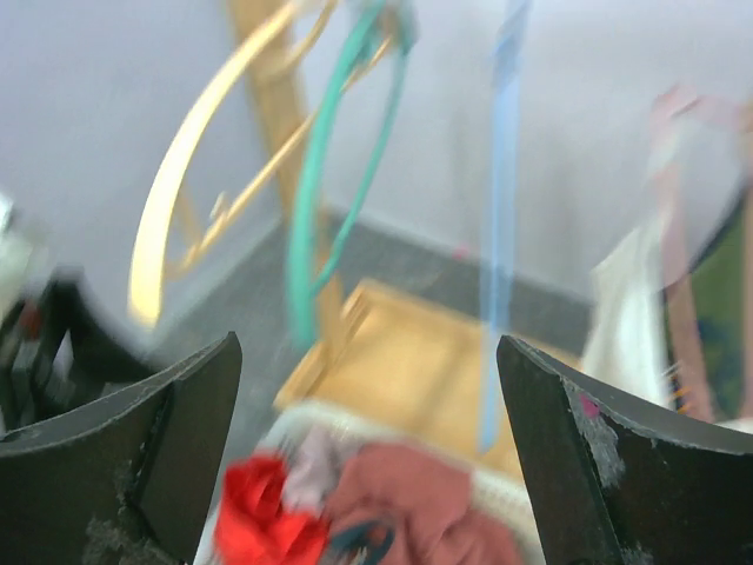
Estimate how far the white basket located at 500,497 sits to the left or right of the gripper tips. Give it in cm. Roughly 13.5 cm right for the white basket.
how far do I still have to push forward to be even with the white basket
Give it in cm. 5.9 cm more.
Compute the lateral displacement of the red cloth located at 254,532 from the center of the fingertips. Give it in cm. Roughly 11.4 cm left.
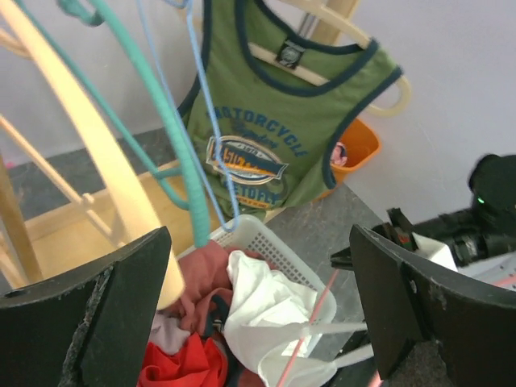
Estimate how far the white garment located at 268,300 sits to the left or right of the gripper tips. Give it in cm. Roughly 1.1 cm right for the white garment located at 268,300.
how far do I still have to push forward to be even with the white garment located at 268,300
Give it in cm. 11.7 cm more.
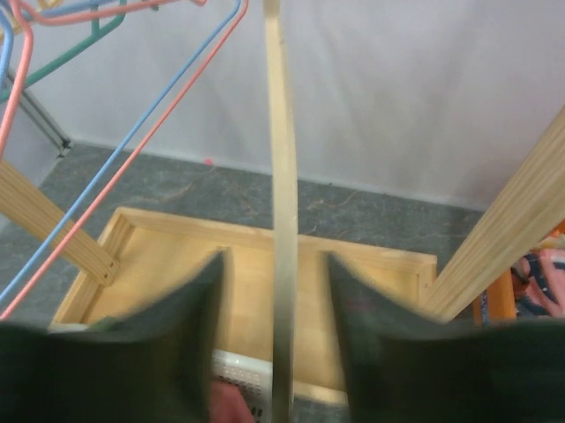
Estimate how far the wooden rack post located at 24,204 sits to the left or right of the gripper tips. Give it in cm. Roughly 31.6 cm left for the wooden rack post located at 24,204.
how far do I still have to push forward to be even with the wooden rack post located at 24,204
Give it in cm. 20.3 cm more.
